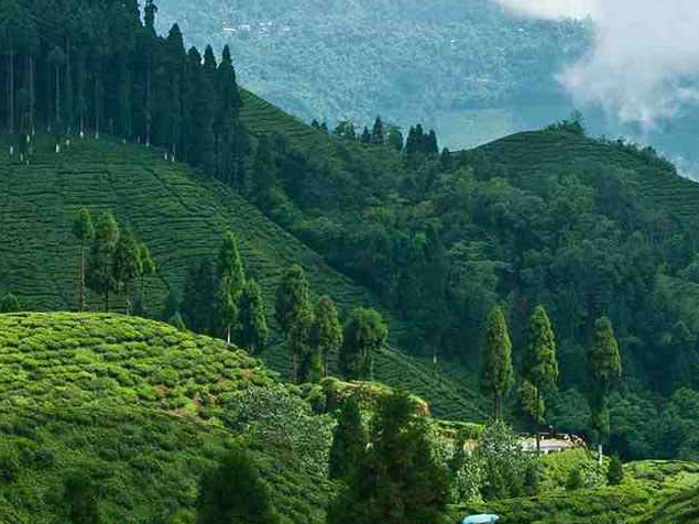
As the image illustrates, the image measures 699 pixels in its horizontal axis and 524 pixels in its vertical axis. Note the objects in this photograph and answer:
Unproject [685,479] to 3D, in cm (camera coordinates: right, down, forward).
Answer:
(1732, 1124, 7613)

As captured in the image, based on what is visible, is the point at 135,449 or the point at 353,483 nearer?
the point at 353,483

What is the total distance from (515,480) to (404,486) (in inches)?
1404

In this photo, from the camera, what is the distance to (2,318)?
8085 cm

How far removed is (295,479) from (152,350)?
17.2 meters

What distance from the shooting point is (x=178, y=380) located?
7791 centimetres

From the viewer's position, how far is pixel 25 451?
5777 cm

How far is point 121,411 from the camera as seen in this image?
66.2 m

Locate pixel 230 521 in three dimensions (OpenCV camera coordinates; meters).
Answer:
(-2.70, 5.99, 35.24)

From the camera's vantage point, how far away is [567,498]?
211 feet

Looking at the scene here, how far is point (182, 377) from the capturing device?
78.3 m

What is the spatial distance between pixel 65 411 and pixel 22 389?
8.60 m

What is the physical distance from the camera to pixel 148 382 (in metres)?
76.3

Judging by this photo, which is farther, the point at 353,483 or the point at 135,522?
the point at 135,522

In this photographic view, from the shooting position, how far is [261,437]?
7164 centimetres

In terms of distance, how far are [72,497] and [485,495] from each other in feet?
110

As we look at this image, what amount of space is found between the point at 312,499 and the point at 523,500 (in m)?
8.99

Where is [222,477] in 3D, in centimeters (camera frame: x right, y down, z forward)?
(-292, 504, 3569)

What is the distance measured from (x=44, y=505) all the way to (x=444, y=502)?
2304cm

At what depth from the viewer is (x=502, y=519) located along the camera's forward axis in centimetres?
6050
